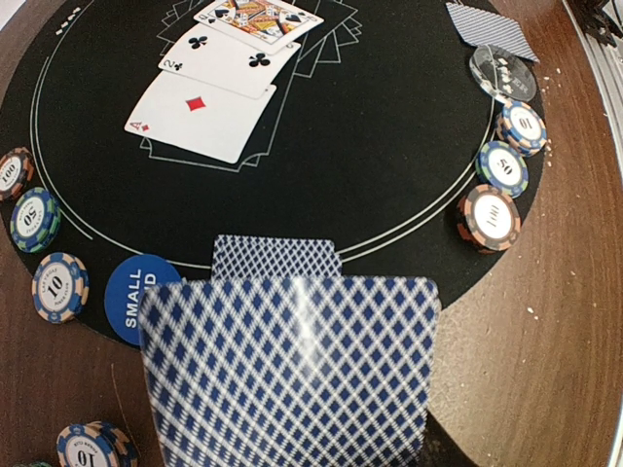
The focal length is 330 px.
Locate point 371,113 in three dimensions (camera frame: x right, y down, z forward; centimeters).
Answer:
(3.2, -8.2, 19.4)

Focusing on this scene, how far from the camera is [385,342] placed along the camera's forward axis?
0.06 metres

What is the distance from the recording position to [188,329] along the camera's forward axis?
5.0 centimetres

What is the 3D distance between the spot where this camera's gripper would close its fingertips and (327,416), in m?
0.04

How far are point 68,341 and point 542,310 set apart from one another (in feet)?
0.96

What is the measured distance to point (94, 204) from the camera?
0.542 ft

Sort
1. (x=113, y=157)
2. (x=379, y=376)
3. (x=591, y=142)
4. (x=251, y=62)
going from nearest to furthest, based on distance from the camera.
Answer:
(x=379, y=376)
(x=113, y=157)
(x=251, y=62)
(x=591, y=142)

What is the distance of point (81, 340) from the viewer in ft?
0.49

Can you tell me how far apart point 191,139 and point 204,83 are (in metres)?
0.04

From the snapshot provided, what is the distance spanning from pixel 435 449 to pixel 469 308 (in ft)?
0.41

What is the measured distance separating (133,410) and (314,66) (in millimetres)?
239

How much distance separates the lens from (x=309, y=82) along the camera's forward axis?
0.20 metres

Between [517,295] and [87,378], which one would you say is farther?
[517,295]

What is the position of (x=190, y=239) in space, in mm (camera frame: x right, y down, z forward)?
(-69, -2, 165)

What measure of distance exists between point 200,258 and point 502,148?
200mm

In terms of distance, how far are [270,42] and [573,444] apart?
1.183 feet

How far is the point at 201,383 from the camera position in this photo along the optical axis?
0.05 metres

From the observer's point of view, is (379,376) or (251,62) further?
(251,62)

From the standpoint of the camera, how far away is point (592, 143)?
0.714 ft

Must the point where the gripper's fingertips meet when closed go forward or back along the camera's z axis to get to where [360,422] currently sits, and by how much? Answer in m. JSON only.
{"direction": "back", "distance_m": 0.033}

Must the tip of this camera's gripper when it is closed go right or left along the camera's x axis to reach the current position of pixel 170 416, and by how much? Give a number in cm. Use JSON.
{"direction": "left", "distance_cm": 2.8}

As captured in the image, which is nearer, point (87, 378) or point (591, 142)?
point (87, 378)

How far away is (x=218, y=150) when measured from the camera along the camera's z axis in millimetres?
179

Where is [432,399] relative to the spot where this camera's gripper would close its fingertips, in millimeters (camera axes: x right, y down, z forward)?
(60, 32, 65)

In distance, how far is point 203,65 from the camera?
0.628 ft

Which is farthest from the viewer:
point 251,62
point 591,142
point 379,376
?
point 591,142

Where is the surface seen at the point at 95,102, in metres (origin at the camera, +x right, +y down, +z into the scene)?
(-0.161, -0.101, 0.182)
